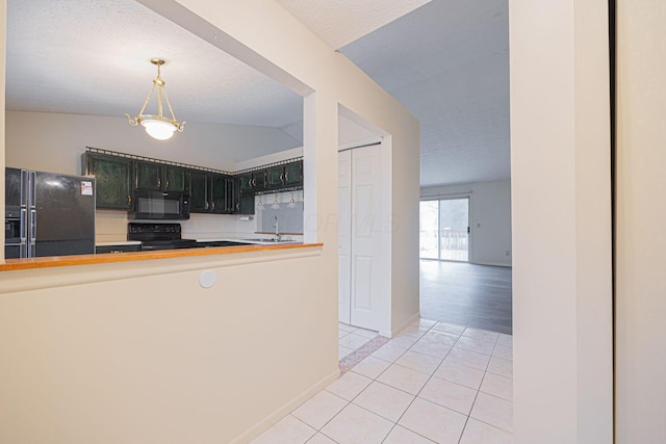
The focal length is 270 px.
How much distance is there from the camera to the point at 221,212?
16.5 feet

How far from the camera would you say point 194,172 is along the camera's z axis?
4.63 metres

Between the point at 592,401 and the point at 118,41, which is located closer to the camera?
the point at 592,401

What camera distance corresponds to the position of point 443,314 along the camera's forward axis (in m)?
3.77

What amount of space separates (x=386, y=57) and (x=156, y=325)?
3.30 metres

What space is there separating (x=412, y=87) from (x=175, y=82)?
10.1 ft

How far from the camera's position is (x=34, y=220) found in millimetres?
2545

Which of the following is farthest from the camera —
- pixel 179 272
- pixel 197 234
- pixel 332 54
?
pixel 197 234

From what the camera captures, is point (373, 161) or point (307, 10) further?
point (373, 161)

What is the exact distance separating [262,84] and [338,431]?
339 cm

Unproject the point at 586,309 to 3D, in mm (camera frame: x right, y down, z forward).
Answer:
(723, 249, 774)

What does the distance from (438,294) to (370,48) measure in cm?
403

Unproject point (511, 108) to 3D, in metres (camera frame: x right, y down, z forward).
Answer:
(0.59, -0.38, 0.90)

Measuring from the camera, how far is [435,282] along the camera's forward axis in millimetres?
5977

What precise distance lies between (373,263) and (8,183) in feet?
11.8

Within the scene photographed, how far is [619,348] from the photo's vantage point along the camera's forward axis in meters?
0.83

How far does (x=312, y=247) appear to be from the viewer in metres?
1.98

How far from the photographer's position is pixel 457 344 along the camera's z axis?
2.80 metres

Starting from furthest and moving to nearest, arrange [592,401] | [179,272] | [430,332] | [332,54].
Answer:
1. [430,332]
2. [332,54]
3. [179,272]
4. [592,401]

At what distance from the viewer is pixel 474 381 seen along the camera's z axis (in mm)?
2137

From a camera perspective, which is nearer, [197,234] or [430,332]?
[430,332]

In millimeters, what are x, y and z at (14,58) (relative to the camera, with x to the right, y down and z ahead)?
(-2473, -1267, 2105)

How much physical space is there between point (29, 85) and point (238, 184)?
2.91 metres
